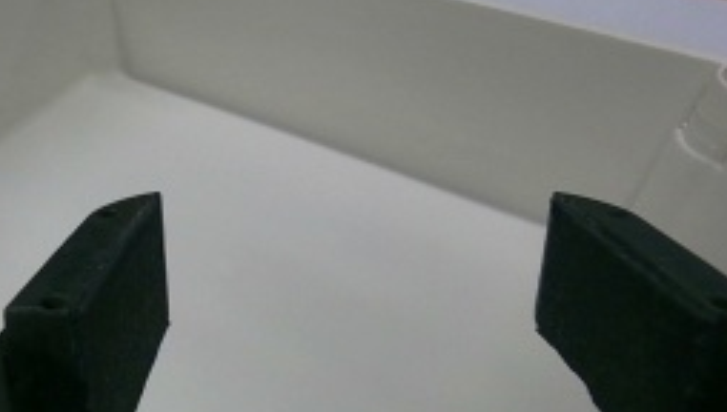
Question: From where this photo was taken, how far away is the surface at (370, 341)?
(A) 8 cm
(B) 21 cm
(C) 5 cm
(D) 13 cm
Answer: B

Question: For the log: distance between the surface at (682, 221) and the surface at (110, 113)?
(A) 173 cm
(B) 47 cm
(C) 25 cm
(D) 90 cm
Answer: C

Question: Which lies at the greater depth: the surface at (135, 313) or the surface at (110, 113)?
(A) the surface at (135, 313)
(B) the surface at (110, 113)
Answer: B

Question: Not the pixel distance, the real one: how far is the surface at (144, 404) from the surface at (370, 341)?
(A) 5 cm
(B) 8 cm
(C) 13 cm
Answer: B

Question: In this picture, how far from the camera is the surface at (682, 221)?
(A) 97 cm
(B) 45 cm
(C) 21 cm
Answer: C

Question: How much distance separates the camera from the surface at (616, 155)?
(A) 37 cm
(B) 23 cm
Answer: B

